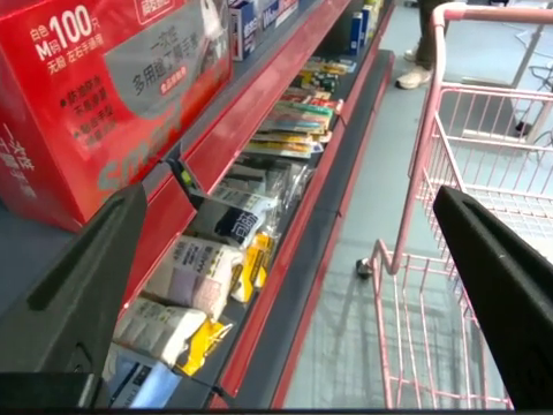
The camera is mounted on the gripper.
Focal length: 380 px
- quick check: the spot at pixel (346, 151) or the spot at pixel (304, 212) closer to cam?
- the spot at pixel (304, 212)
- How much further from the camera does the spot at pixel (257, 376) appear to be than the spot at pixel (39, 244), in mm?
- 698 mm
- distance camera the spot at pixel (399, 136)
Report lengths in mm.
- 1849 mm
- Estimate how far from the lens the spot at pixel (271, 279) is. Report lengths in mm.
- 697 mm
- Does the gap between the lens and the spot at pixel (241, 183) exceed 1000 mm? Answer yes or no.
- no
